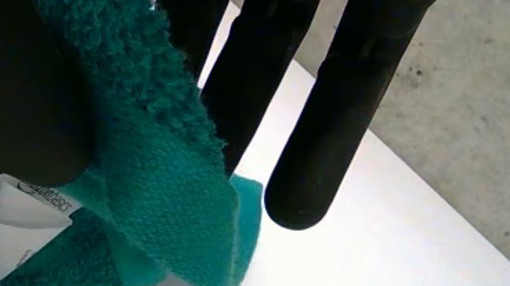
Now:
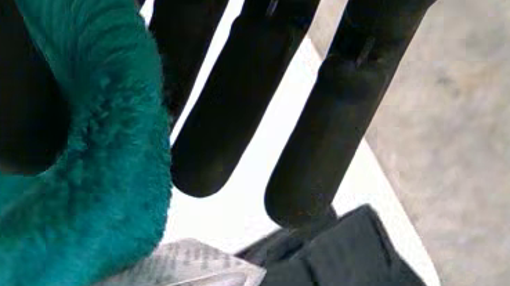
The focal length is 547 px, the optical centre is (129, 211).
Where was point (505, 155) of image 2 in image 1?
out of view
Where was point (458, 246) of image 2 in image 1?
out of view
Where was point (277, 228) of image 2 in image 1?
out of view
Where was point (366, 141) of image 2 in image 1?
out of view
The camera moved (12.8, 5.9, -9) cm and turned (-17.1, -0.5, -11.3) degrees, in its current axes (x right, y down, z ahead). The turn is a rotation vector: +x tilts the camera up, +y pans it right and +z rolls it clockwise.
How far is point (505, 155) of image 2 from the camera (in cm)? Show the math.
In image 1: out of view, so can't triangulate
Estimated depth ≈ 58.1 cm
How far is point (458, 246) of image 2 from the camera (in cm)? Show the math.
In image 1: out of view, so can't triangulate
Estimated depth ≈ 64.5 cm
